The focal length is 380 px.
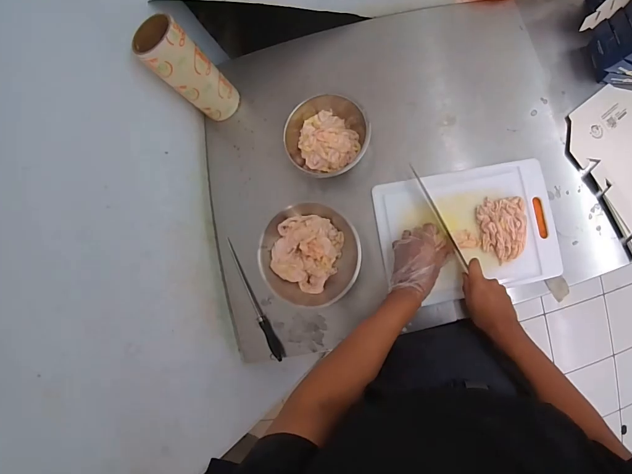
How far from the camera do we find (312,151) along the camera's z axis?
0.741 metres

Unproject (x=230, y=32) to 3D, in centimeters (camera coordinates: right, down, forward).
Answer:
(-33.0, -67.3, 113.9)

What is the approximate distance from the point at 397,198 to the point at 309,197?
0.596ft

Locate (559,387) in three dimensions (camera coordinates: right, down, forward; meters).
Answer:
(0.313, 0.216, 0.407)

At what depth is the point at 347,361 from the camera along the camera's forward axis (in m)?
0.479

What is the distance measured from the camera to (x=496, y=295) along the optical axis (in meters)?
0.585

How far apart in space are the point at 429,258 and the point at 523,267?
0.683 ft

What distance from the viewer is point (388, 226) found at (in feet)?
2.376

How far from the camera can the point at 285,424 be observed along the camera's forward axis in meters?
0.394

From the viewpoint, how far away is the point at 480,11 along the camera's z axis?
74.3 centimetres

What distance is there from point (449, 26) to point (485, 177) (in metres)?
0.400

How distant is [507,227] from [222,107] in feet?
2.147

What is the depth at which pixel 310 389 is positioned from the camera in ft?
1.444

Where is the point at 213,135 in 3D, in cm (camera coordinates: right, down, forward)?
(-25.4, -23.3, 86.4)

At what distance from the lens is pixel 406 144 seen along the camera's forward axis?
2.465 ft

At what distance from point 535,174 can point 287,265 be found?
52.9 centimetres

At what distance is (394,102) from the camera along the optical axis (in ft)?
2.539
